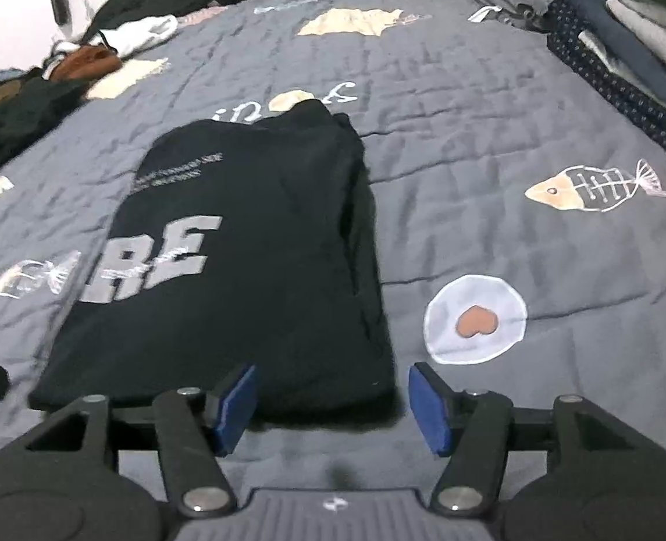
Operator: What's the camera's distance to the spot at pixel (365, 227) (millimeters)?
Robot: Approx. 319 mm
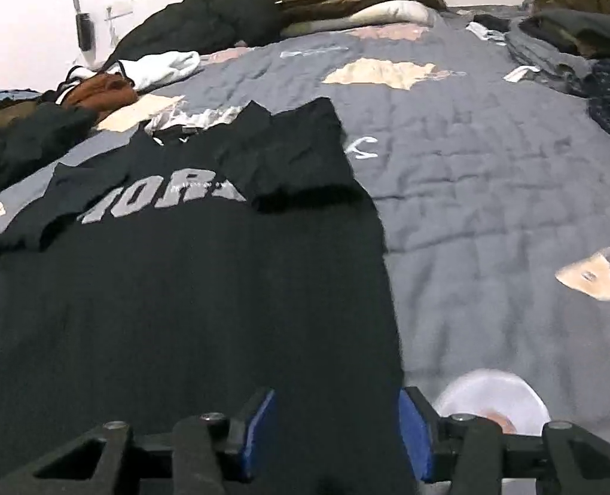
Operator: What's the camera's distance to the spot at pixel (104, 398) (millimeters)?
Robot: Approx. 249 mm
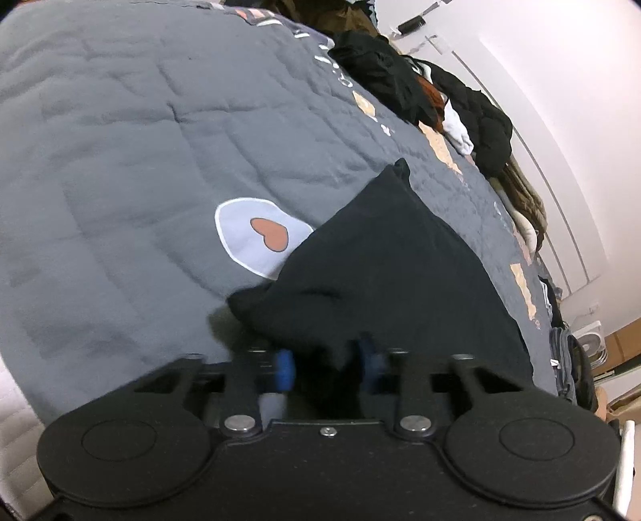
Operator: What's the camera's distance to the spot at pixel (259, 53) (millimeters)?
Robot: Approx. 299 mm
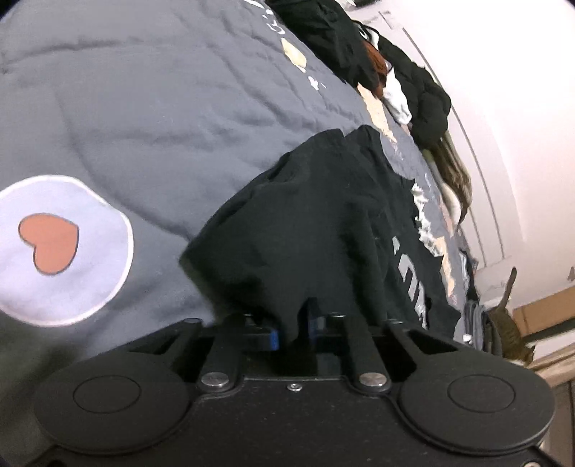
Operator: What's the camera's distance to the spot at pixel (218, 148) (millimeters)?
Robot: Approx. 159 mm
